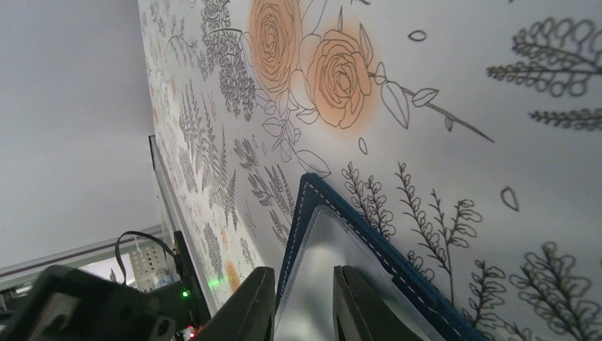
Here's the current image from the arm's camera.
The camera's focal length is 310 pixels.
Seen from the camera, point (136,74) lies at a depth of 47.8 cm.
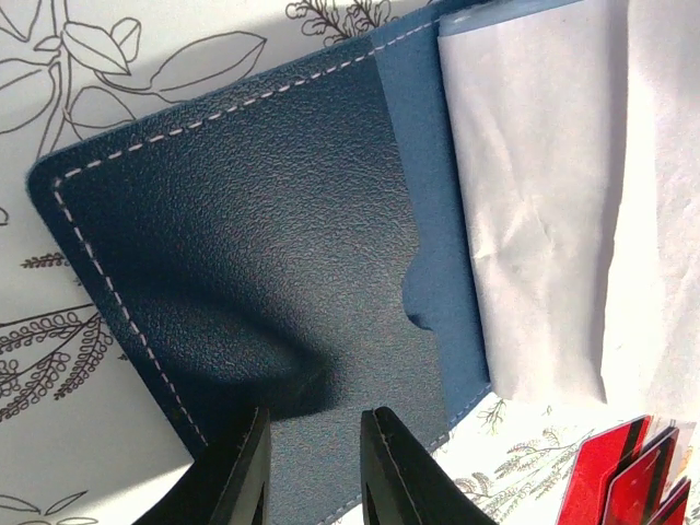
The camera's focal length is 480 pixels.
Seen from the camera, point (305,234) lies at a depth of 9.0 cm.
